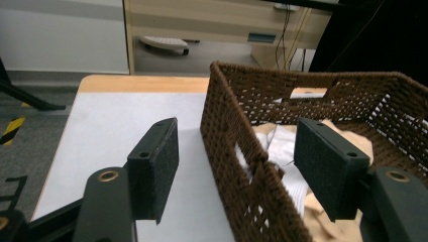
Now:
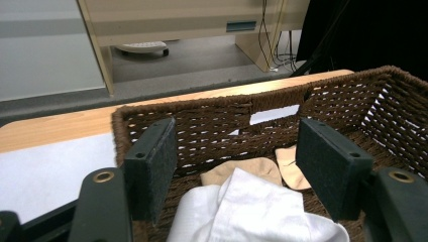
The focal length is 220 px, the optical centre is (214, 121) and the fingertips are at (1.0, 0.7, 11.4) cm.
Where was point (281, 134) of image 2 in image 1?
[309, 110]
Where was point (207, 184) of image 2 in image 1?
[258, 132]
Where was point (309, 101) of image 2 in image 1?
[335, 87]
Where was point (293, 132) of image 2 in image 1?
[318, 110]
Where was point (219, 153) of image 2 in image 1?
[264, 115]
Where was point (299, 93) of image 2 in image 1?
[329, 79]
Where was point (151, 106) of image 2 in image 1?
[234, 65]
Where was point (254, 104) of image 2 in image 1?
[298, 80]
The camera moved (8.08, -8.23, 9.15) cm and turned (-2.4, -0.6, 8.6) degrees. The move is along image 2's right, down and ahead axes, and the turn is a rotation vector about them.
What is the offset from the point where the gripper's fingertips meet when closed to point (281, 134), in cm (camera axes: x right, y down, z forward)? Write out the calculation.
Match in image 1: (309, 110)
Lens distortion: small
Without the rotation = (309, 110) rotated by (2.4, 0.6, -8.6) degrees = (309, 86)
Disparity in y = 86 - 134 = -48 px
Pixels from centre = 86 - 121 = -35 px
Depth = (focal length * move down - pixels from centre * move ahead) / disparity = (220 * (-8.23) - (-35) * 9.15) / (-48) = (-1810.6 - (-320.25)) / (-48) = -1490.35 / (-48) = 31.0 cm
Right of the camera = (x - centre x) * depth / focal length = (281 - 214) * 31.0 / 220 = 9.4 cm
Down from the camera = (y - centre y) * depth / focal length = (134 - 121) * 31.0 / 220 = 1.8 cm
From the fingertips = (right, down, depth) - fingertips = (9.4, 1.8, 31.0) - (1.0, 0.7, 11.4) = (8.4, 1.1, 19.6) cm
Between the fingers? no
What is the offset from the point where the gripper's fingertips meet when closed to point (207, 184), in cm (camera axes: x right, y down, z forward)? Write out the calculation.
Match in image 1: (258, 132)
Lens distortion: small
Without the rotation = (258, 132) rotated by (2.4, 0.6, -8.6) degrees = (261, 116)
Disparity in y = 116 - 184 = -68 px
Pixels from centre = 116 - 121 = -5 px
Depth = (focal length * move down - pixels from centre * move ahead) / disparity = (220 * (-8.23) - (-5) * 9.15) / (-68) = (-1810.6 - (-45.75)) / (-68) = -1764.85 / (-68) = 26.0 cm
Right of the camera = (x - centre x) * depth / focal length = (207 - 214) * 26.0 / 220 = -0.8 cm
Down from the camera = (y - centre y) * depth / focal length = (184 - 121) * 26.0 / 220 = 7.4 cm
From the fingertips = (right, down, depth) - fingertips = (-0.8, 7.4, 26.0) - (1.0, 0.7, 11.4) = (-1.8, 6.7, 14.6) cm
Between the fingers? no
